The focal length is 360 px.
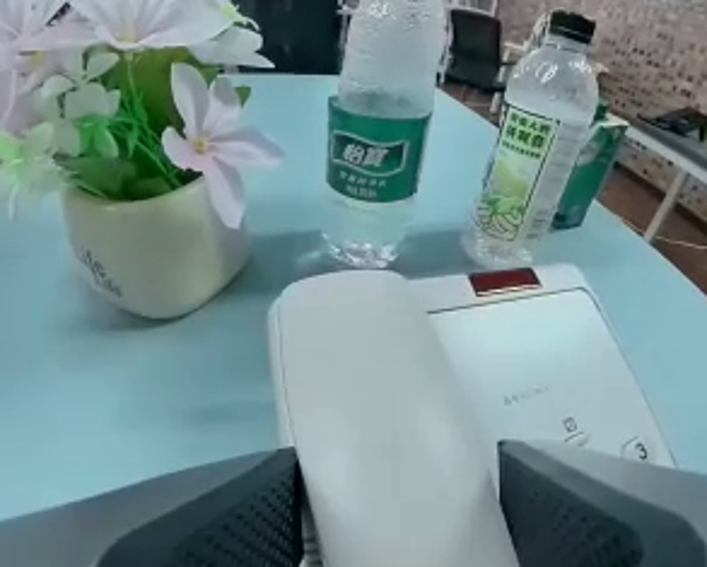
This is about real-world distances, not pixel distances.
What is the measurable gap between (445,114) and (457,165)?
0.22m

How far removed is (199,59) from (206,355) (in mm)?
159

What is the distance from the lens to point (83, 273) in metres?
0.22

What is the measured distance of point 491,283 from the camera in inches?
6.25

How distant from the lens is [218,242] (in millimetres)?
223

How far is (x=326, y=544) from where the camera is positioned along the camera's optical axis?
0.277 ft

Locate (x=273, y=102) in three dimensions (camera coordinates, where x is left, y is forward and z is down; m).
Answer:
(0.136, 0.561, -0.294)

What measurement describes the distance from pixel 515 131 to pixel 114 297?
0.917 ft

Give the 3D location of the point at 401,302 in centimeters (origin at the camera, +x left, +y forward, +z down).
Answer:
(-1.7, 13.1, 0.7)

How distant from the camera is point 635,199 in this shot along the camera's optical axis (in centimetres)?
228.5

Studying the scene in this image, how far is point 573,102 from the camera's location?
19.1 cm

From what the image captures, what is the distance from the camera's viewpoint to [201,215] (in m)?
0.20

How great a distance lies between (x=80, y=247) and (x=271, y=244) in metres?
0.13

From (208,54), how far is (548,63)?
19.9cm

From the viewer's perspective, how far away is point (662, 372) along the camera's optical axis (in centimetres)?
21.5

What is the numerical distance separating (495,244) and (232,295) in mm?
197

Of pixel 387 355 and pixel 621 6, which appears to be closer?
pixel 387 355

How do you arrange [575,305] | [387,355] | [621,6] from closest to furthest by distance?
[387,355], [575,305], [621,6]

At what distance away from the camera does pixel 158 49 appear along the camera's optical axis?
0.404 feet

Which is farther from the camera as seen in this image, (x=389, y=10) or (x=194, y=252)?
(x=194, y=252)

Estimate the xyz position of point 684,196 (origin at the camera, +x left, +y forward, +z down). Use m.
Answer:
(-2.610, 2.166, -0.680)

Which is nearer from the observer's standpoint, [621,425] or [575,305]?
[621,425]

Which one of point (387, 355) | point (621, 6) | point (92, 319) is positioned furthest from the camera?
point (621, 6)
